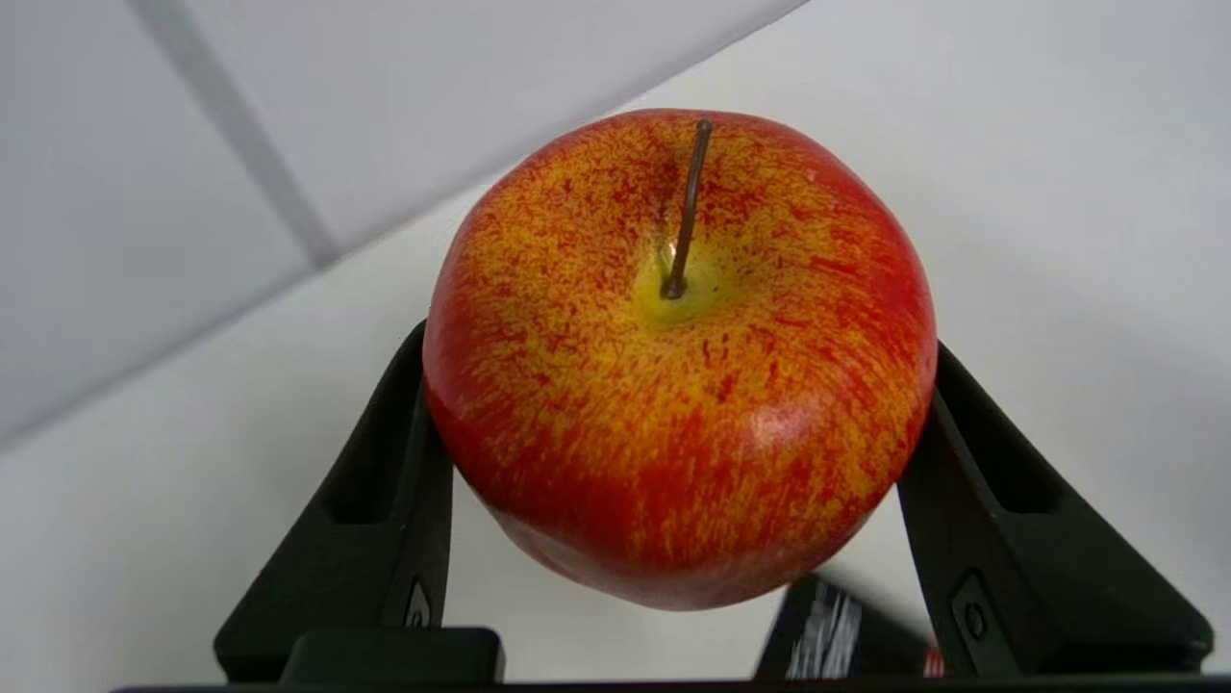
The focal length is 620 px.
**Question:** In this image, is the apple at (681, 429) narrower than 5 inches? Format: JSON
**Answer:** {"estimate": true}

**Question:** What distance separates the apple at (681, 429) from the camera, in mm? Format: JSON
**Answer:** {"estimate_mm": 68}

